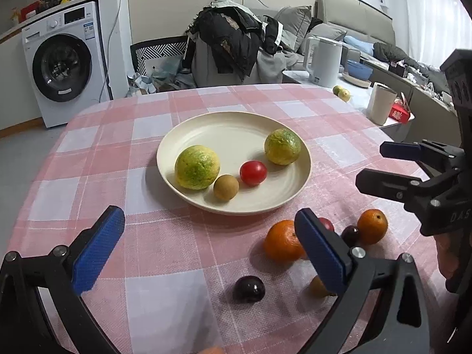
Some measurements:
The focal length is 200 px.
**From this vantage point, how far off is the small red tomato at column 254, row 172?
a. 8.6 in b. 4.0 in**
a. 8.6 in

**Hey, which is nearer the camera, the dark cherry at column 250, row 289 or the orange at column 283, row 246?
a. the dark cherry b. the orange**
a. the dark cherry

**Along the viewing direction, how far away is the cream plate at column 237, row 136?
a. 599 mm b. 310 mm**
b. 310 mm

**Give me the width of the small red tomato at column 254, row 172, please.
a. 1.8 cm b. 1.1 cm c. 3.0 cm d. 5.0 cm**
c. 3.0 cm

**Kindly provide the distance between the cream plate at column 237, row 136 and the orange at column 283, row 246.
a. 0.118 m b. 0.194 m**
b. 0.194 m

